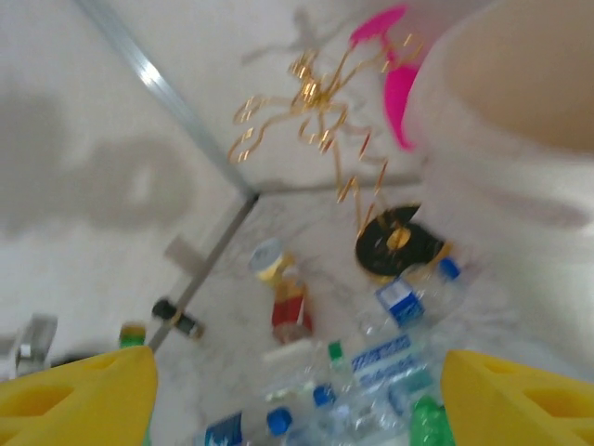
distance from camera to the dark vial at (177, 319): 673 mm.
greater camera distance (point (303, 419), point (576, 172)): Point (303, 419).
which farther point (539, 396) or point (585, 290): Point (585, 290).
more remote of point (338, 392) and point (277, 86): Point (277, 86).
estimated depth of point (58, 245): 679 mm.
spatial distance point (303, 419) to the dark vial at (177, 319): 313 mm.
